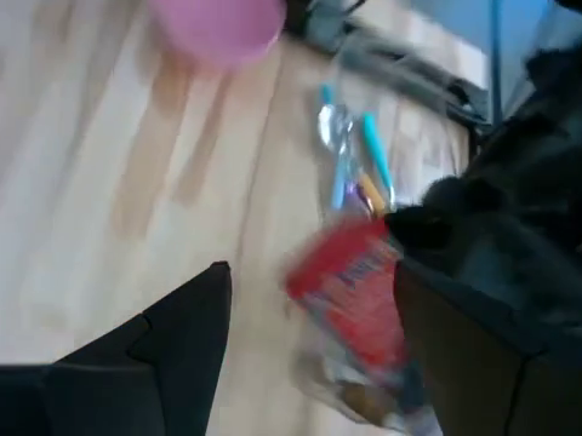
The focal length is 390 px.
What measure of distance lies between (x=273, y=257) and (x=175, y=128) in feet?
0.60

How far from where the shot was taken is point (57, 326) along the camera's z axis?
0.35 m

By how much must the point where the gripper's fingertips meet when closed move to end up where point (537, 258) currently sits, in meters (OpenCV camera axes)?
(0.070, -0.005, 0.017)

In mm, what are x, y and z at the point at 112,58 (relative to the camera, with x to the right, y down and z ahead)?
(-199, -177, 432)

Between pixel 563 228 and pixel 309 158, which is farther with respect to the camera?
pixel 309 158

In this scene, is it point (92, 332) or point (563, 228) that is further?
point (92, 332)

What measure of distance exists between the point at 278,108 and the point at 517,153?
37.5cm

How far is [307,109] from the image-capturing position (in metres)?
0.53

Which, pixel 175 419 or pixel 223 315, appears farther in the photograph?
pixel 223 315

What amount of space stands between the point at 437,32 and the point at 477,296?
74.1 centimetres

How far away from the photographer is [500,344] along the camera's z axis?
69 mm

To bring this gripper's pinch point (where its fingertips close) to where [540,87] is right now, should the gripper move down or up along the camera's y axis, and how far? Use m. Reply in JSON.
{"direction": "up", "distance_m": 0.084}

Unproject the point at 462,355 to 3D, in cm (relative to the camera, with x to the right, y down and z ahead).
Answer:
(3.5, 2.8, 8.2)

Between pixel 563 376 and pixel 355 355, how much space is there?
9.8 centimetres

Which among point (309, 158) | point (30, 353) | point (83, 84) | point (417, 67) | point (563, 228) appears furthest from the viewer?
point (417, 67)

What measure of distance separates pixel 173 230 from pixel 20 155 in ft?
0.53

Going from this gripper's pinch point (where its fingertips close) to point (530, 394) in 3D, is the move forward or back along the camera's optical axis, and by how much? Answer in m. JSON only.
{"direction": "back", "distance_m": 0.046}

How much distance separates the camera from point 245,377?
412 mm

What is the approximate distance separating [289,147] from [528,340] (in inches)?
17.93

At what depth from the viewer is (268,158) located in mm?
489

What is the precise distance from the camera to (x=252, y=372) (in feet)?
1.36

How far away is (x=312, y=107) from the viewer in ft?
1.77

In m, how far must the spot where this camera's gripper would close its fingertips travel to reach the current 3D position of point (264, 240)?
0.35

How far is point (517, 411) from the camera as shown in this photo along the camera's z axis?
0.217 ft

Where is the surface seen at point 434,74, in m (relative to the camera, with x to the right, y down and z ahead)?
(0.235, -0.235, 0.645)

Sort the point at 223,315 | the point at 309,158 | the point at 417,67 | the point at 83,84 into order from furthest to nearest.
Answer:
the point at 417,67
the point at 309,158
the point at 83,84
the point at 223,315

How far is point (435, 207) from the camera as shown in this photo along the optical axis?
193 mm
